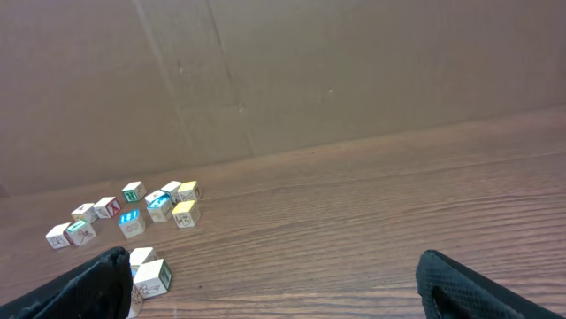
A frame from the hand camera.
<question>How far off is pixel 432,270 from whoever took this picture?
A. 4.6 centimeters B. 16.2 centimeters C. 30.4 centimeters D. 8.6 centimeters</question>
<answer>D</answer>
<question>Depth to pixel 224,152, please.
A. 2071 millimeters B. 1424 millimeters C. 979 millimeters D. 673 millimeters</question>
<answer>D</answer>
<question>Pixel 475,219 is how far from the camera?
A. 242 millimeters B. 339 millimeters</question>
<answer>B</answer>
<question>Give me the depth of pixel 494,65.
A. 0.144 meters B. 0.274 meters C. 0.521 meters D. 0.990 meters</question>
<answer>C</answer>
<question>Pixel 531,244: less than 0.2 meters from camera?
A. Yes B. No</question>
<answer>B</answer>
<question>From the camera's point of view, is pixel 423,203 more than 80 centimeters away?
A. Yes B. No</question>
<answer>B</answer>
